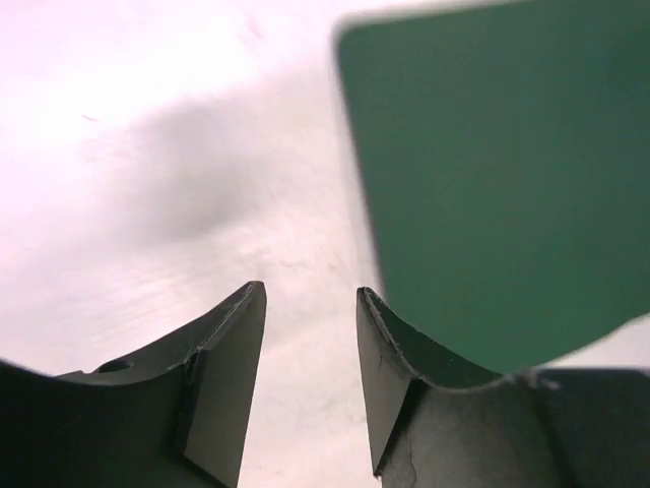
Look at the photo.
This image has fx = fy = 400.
Is the spot at (489, 93) or the spot at (194, 456) the nearer one?
=> spot at (194, 456)
Please verify whether the lens is less than 14 cm from the spot at (160, 47). (yes/no)
=> no
Tell me if the spot at (488, 133) is beyond 10 cm from the camera. (yes/no)
=> yes
distance from camera to the spot at (558, 363) (centimeters)? Digits only.
=> 37.3
Are the camera and the spot at (354, 48) more than 16 cm apart? (yes/no)
=> yes
Tell me the distance between the camera and the spot at (372, 162). In centimeters, please. Digits only.
=> 25.9
